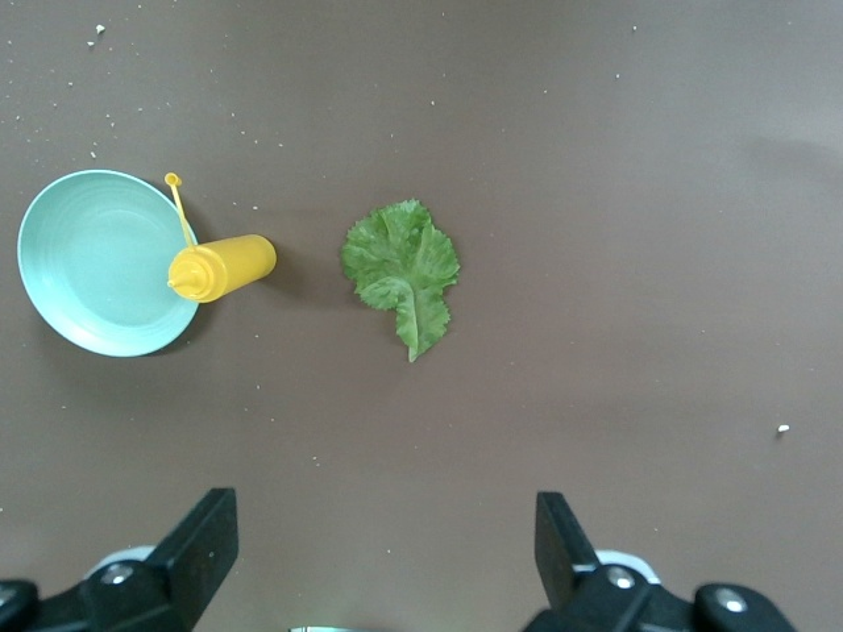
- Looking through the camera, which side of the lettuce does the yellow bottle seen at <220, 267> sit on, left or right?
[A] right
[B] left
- [B] left
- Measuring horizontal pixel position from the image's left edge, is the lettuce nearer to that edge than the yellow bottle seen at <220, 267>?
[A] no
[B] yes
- [A] no
